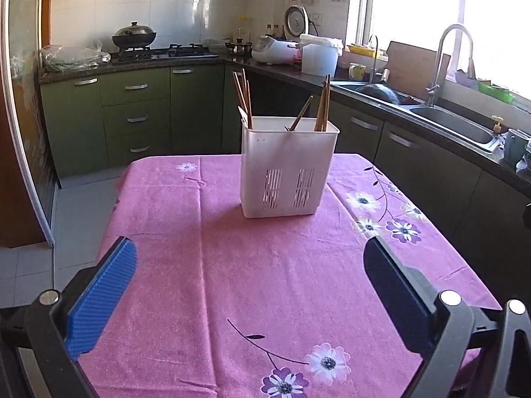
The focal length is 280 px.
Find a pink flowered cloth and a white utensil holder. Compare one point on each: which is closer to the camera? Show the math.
Pink flowered cloth: at (255, 336), depth: about 26.3 cm
White utensil holder: at (285, 166), depth: about 41.0 cm
Comparison: 26.3 < 41.0
Answer: pink flowered cloth
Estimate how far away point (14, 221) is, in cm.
101.4
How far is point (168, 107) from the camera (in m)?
1.804
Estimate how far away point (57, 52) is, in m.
1.330
